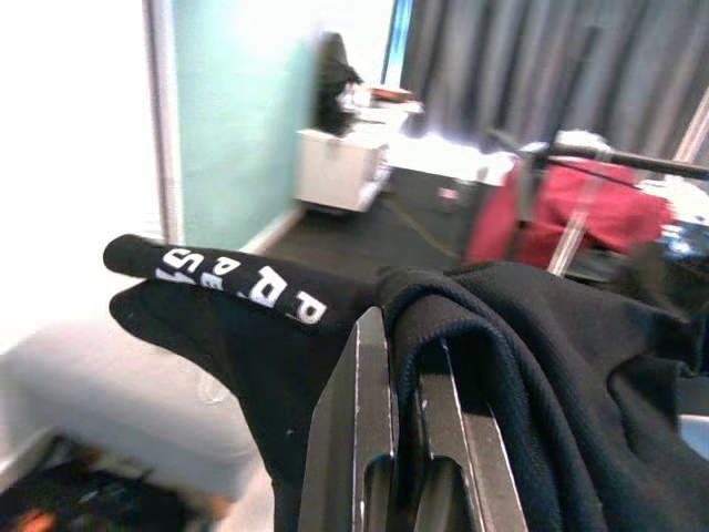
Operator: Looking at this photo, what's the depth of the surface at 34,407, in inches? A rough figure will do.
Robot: Roughly 31 inches.
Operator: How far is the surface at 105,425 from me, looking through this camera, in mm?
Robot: It's roughly 789 millimetres from the lens.
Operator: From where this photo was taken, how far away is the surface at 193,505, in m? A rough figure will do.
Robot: 0.83 metres, roughly.
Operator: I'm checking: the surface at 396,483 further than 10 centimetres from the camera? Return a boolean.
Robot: False
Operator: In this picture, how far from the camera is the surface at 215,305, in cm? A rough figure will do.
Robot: Its depth is about 17 centimetres.
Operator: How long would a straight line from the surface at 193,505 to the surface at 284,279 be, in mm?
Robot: It comes to 848 millimetres.
